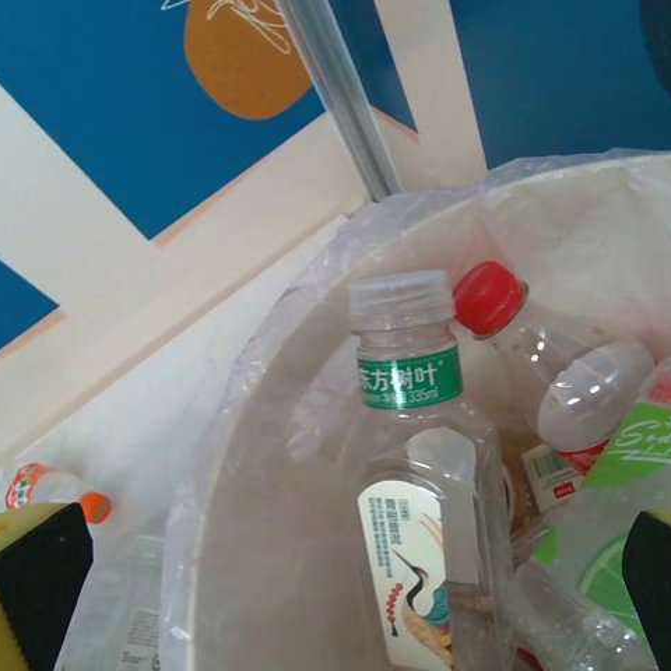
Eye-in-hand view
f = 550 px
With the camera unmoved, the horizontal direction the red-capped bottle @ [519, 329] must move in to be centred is left.
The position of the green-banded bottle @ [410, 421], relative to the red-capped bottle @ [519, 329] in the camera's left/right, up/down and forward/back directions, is 0.049 metres left, 0.034 metres down and 0.030 metres back.
